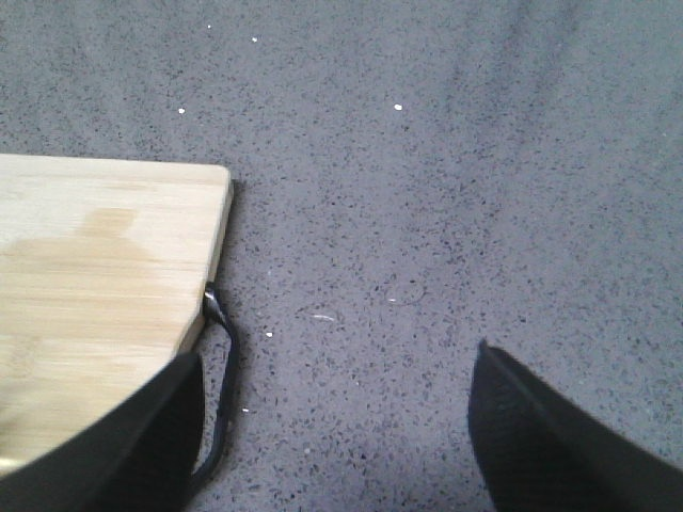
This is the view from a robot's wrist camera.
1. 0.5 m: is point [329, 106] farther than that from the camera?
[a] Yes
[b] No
[b] No
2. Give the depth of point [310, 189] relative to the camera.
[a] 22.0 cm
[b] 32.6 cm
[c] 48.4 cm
[b] 32.6 cm
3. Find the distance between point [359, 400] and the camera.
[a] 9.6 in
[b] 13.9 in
[a] 9.6 in
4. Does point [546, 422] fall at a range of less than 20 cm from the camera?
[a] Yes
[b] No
[a] Yes
